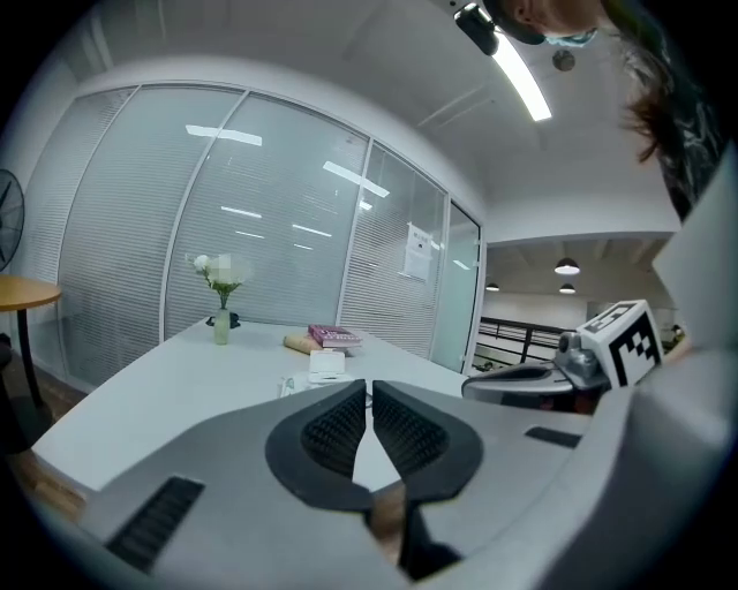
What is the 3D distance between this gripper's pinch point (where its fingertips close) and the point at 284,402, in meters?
0.06

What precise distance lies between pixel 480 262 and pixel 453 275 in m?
0.74

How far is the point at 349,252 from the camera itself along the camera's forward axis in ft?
4.00

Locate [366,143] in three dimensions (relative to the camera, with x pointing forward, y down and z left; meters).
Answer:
(1.254, -1.353, 0.019)

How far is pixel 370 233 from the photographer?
4.327ft

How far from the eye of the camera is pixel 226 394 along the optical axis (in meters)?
0.27

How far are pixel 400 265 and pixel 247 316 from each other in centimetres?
122.6

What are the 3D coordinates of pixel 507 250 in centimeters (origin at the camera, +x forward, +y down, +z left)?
(322.1, -100.7, -312.4)

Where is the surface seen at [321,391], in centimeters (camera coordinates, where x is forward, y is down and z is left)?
(9.0, 5.4, 2.7)

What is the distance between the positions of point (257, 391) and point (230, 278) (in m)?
0.34

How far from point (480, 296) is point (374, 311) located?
190.9 cm

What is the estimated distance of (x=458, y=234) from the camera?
2094mm

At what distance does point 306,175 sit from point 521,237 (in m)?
2.89

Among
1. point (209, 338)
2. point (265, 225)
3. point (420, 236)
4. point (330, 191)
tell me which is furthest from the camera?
point (420, 236)

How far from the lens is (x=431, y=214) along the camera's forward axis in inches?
67.73

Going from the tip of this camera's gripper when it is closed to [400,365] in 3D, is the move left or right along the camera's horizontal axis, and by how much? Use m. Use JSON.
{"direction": "right", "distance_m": 0.119}

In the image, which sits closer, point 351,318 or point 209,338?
point 209,338

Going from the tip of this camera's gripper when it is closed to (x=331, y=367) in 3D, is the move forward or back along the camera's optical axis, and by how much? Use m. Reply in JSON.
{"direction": "forward", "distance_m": 0.297}

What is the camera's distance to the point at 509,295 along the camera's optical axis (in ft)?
12.44

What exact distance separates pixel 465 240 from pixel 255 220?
2439 mm

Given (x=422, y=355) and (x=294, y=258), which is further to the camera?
(x=422, y=355)

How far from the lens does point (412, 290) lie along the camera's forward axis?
1598 millimetres

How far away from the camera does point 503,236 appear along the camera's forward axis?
7.376ft

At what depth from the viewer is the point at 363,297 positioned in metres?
1.32

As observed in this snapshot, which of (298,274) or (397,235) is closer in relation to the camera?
(298,274)

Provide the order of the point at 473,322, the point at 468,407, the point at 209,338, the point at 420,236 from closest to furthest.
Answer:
the point at 468,407, the point at 209,338, the point at 420,236, the point at 473,322

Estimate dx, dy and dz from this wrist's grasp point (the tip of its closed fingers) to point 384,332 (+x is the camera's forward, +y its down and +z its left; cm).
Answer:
(134.1, 26.1, -13.0)
